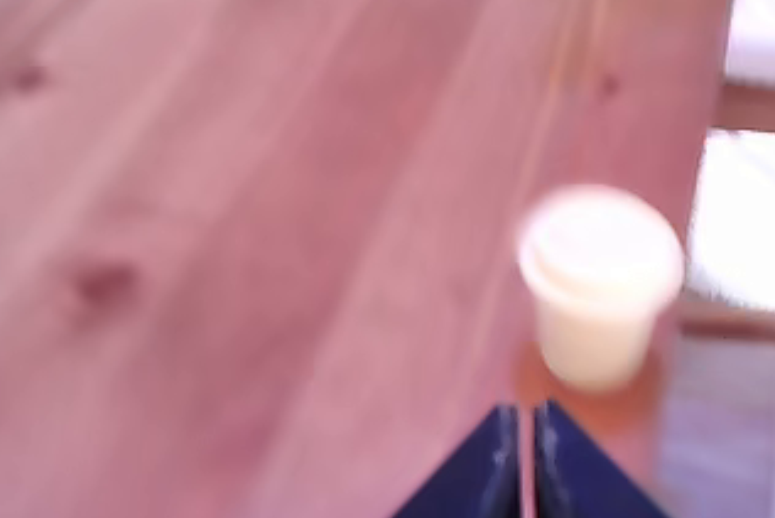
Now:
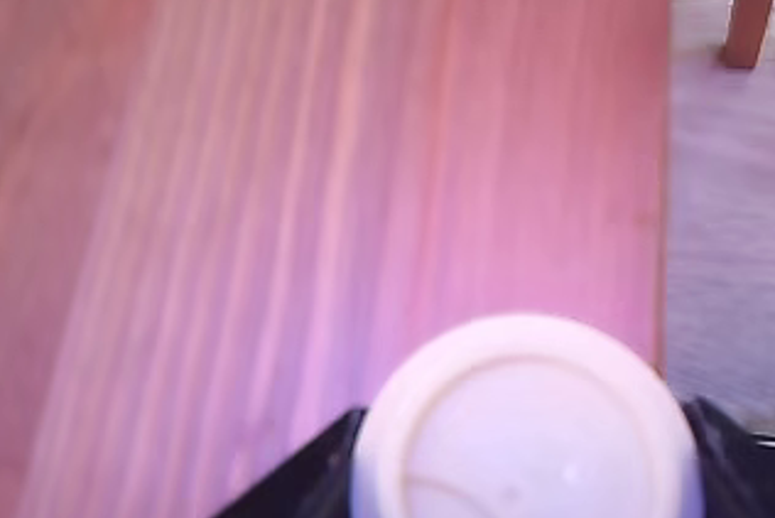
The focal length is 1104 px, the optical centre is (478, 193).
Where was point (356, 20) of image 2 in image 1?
[538, 135]
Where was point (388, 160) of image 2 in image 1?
[549, 192]
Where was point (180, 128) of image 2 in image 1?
[442, 170]
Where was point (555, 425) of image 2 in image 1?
[623, 217]
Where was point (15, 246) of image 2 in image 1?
[355, 209]
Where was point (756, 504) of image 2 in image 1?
on the gripper
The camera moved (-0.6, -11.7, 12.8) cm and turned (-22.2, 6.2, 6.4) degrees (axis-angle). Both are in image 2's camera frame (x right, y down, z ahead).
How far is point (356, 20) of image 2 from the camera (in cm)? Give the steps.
In image 1: (538, 135)
Lens distortion: small
Without the rotation = (538, 135) rotated by (22.2, -6.2, -6.4) degrees = (384, -326)
Shift in y = -326 - 20 = -346 px
Pixels from centre = -326 - 193 = -519 px
Depth = (focal length × move down - pixels from centre × move ahead) / shift = (1104 × (-11.7) - (-519) × 12.8) / (-346) = (-12916.8 - (-6643.2)) / (-346) = -6273.6 / (-346) = 18.1 cm
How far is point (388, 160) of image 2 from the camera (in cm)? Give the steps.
In image 1: (549, 192)
Lens distortion: small
Without the rotation = (549, 192) rotated by (22.2, -6.2, -6.4) degrees = (403, -260)
Shift in y = -260 - 160 = -420 px
Pixels from centre = -260 - 193 = -453 px
Depth = (focal length × move down - pixels from centre × move ahead) / shift = (1104 × (-11.7) - (-453) × 12.8) / (-420) = (-12916.8 - (-5798.4)) / (-420) = -7118.4 / (-420) = 16.9 cm
